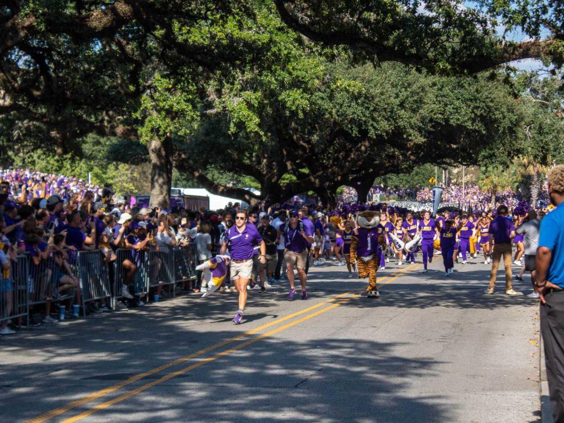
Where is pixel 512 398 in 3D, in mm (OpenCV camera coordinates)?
(2187, 1773, 8171)

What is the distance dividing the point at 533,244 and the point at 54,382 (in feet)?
36.5

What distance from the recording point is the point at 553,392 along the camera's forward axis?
21.5 ft

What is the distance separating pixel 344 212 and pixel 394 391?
2841 cm

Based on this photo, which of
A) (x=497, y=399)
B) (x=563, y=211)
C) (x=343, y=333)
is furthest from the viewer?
(x=343, y=333)

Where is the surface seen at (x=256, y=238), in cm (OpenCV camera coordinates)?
(-42, 44, 1426)

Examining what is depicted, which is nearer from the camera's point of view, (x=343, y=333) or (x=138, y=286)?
(x=343, y=333)

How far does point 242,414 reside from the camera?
24.2 ft

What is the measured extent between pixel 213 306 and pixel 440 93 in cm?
2922

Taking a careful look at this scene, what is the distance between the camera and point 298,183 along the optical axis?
47.8 meters

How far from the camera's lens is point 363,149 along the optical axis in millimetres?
45265

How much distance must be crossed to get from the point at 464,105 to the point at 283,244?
2241cm

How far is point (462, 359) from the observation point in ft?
33.8

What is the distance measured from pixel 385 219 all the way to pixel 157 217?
1135 cm

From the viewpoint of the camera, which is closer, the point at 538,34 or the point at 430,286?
the point at 538,34

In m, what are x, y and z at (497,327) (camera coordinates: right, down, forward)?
(3.33, 1.79, 13.30)

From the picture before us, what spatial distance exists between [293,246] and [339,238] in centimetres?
1091

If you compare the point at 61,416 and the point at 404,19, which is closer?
the point at 61,416

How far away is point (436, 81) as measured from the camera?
42907 millimetres

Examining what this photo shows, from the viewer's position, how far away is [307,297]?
1809 centimetres

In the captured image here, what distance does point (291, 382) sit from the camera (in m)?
8.83

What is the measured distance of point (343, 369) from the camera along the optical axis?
379 inches

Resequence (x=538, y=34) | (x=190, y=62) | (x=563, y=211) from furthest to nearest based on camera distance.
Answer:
(x=190, y=62) > (x=538, y=34) > (x=563, y=211)
